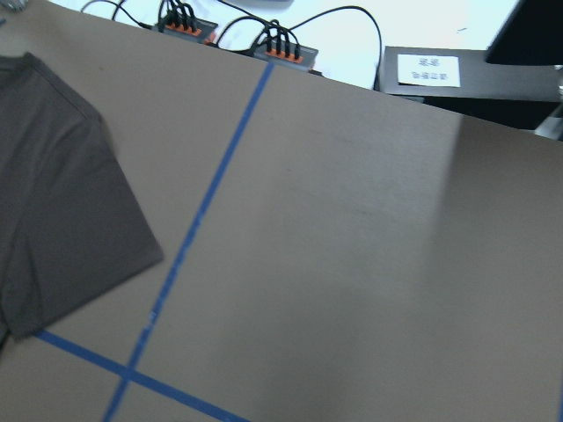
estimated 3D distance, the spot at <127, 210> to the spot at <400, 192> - 12.3 in
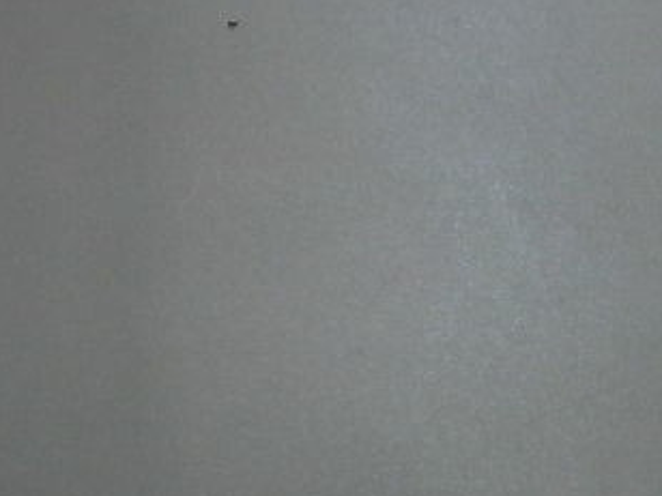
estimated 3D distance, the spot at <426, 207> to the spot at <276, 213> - 1.8 in
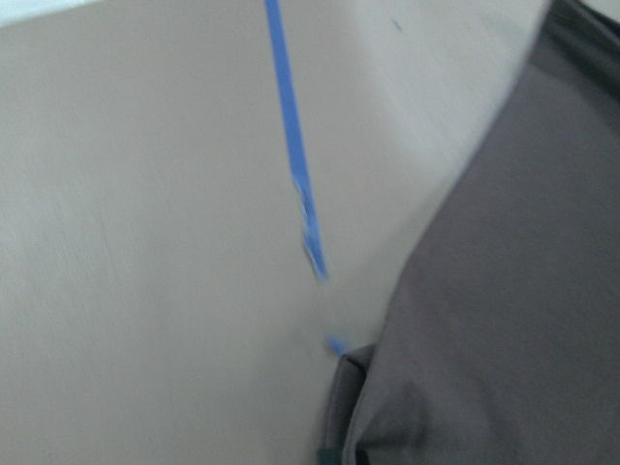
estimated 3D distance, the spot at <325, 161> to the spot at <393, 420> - 5.6 in
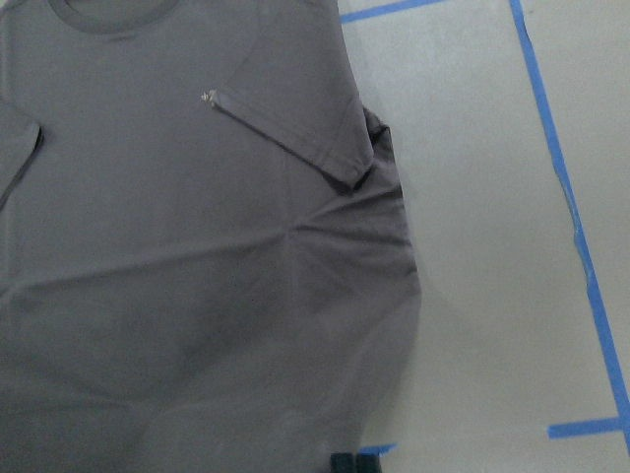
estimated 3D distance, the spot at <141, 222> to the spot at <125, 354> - 4.9 in
